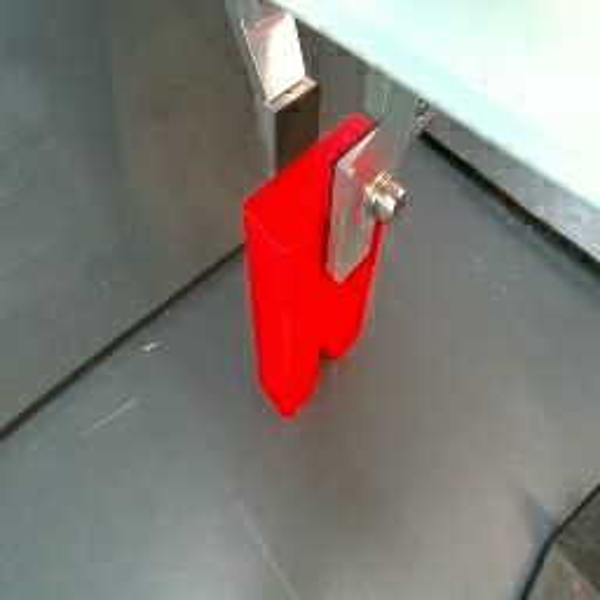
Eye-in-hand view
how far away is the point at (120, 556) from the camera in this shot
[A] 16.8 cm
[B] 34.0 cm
[A] 16.8 cm
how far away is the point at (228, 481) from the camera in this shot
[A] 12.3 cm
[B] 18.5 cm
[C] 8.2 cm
[B] 18.5 cm
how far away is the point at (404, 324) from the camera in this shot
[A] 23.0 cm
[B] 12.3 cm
[A] 23.0 cm
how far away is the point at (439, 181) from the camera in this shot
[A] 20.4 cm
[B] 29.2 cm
[B] 29.2 cm
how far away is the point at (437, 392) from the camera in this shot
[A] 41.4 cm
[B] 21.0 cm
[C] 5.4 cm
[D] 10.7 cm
[B] 21.0 cm
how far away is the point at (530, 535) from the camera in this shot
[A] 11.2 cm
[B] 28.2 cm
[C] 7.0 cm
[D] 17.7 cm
[D] 17.7 cm
